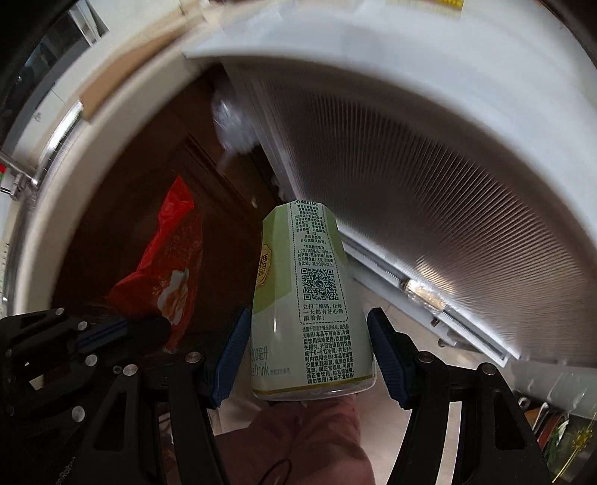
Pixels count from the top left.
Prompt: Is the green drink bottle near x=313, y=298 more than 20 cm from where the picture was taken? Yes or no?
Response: no

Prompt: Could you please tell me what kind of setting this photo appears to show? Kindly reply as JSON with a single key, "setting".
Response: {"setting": "indoor room, possibly a kitchen"}

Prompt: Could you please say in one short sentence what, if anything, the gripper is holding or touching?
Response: The gripper is holding a pale green and white container with printed text and a QR code.

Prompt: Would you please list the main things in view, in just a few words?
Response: Green and white container, red packet, ribbed panel, brown cabinet door, gripper

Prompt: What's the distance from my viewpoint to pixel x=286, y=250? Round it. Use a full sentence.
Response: Along the camera's viewing axis, pixel x=286, y=250 is 12 cm out.

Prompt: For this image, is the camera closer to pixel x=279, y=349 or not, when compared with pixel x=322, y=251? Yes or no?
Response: yes

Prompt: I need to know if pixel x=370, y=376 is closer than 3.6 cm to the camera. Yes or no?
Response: no

